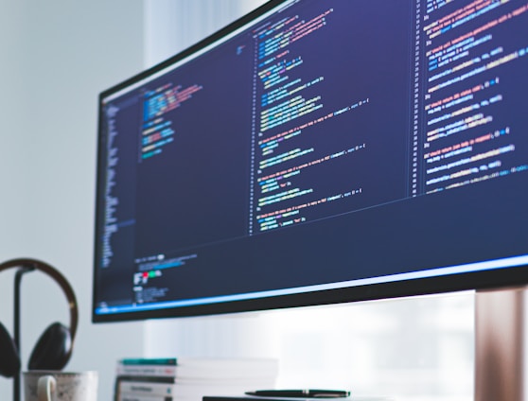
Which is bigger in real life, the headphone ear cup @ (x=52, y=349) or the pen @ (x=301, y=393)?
The pen, at its longest.
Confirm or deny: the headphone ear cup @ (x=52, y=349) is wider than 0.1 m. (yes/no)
no
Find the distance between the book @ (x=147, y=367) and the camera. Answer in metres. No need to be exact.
Roughly 1.9 m.
